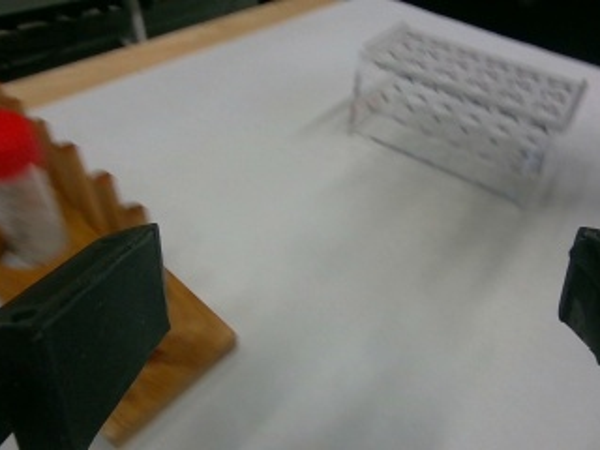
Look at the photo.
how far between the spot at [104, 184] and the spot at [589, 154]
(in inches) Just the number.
15.3

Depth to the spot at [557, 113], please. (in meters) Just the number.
0.260

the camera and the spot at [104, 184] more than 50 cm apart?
no

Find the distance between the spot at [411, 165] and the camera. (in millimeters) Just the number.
326

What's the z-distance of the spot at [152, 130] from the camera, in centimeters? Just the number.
34.4

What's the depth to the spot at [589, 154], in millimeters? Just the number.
351

